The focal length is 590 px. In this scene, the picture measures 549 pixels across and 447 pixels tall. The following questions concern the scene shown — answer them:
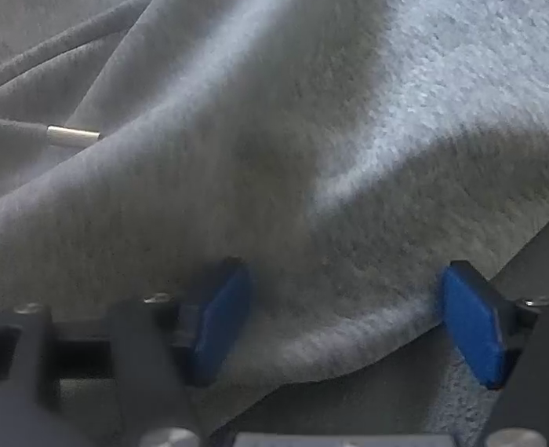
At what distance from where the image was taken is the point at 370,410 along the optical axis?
0.454 feet

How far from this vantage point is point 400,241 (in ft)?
0.468

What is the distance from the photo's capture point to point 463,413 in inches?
5.48

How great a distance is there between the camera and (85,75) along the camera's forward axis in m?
0.201

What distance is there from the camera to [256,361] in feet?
0.441

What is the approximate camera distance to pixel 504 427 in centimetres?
6.5

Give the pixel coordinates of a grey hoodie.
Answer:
(339, 38)

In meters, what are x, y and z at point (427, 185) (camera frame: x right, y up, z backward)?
(0.038, 0.009, -0.142)

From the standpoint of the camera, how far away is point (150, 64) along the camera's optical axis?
0.606 ft

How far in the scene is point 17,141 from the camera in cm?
18.3

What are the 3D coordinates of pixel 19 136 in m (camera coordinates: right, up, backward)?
(-0.087, 0.027, -0.183)
